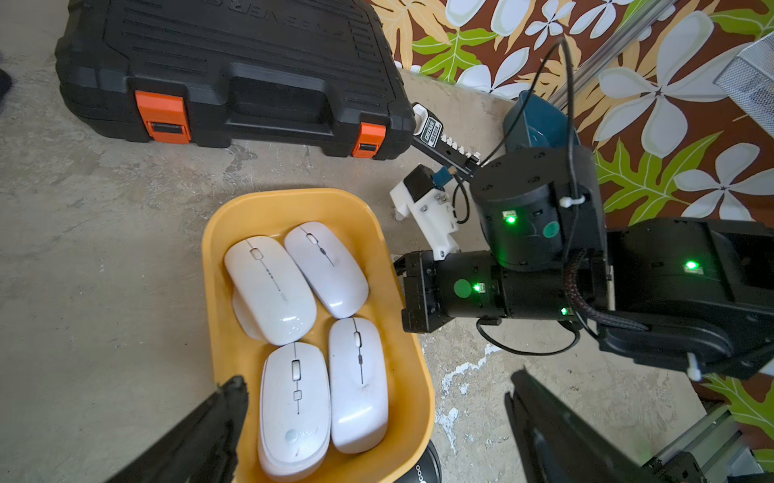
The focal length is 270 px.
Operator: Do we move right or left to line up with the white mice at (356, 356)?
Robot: Left.
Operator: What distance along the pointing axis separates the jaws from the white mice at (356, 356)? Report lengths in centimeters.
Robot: 11.1 cm.
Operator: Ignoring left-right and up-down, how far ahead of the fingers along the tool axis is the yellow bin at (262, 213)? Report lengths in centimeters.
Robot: 19.0 cm.
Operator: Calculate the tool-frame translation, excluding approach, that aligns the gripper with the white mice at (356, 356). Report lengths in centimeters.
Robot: 2.6 cm left, 11.4 cm down.
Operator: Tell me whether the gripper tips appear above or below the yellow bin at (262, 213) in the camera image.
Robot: Below.
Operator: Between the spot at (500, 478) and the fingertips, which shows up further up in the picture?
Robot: The fingertips.
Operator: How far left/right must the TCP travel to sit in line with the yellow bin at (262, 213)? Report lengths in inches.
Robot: 4.8 in left.
